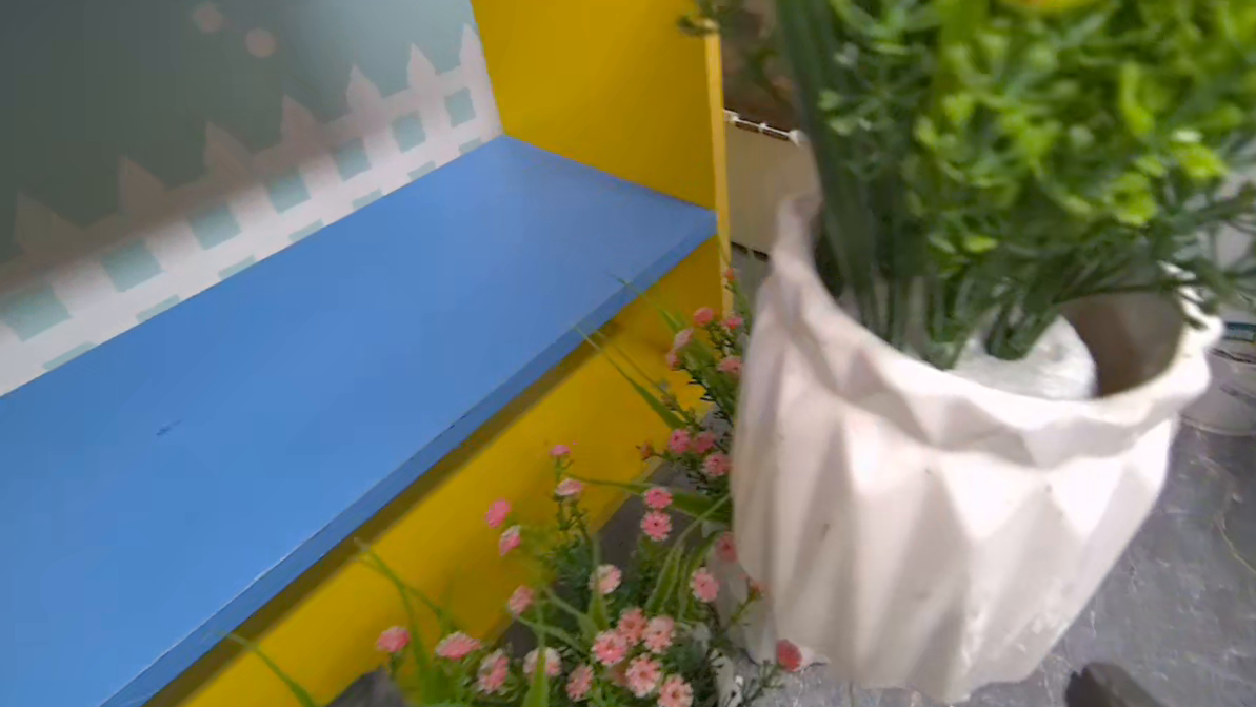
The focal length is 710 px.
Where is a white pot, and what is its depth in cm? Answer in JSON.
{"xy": [938, 504], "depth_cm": 11.7}
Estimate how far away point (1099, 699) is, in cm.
8.4
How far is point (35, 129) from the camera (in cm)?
45.7
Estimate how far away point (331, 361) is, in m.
0.343
